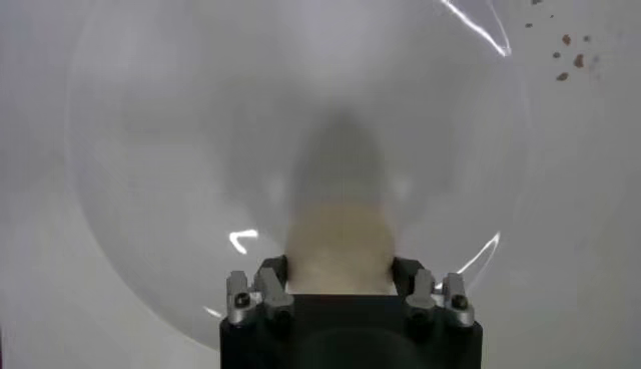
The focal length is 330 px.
Prompt: the depth at the plate seen at (179, 150)?
a. 0.239 meters
b. 0.125 meters
Response: a.

Prompt: the depth at the point at (461, 347)?
a. 0.051 meters
b. 0.032 meters
c. 0.132 meters
d. 0.082 meters
Response: c.

Prompt: the depth at the baozi seen at (341, 241)?
a. 0.226 meters
b. 0.124 meters
c. 0.068 meters
Response: a.

